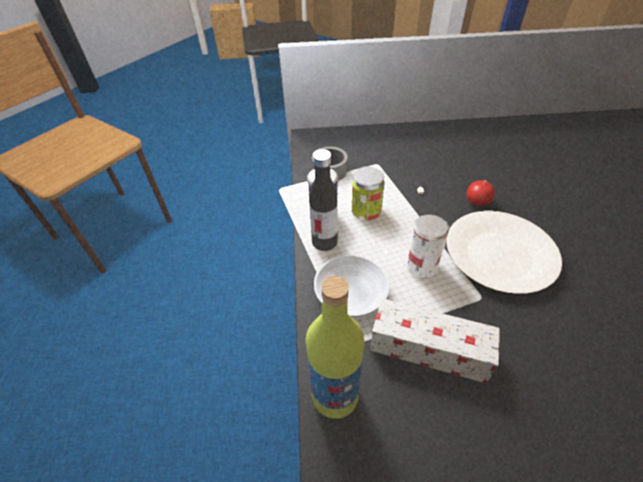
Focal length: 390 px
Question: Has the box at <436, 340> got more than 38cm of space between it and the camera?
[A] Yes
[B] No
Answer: A

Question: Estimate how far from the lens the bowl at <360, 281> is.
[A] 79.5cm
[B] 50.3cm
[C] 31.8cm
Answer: A

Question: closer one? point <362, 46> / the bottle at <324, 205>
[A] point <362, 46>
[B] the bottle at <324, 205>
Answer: B

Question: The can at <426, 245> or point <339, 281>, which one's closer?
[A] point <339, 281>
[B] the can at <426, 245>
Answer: A

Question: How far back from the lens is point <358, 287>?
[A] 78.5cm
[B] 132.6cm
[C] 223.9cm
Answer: A

